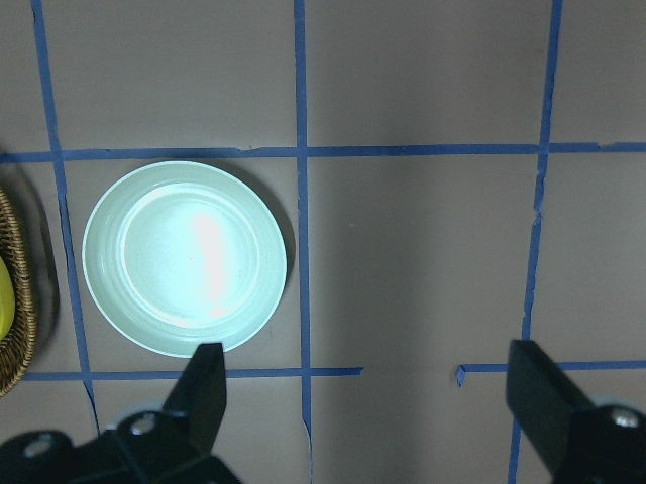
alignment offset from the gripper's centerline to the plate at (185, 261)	left: 16.7cm; down: 5.0cm
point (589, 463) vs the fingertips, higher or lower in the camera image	lower
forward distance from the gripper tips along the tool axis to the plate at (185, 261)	31.6cm
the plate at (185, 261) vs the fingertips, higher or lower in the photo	higher
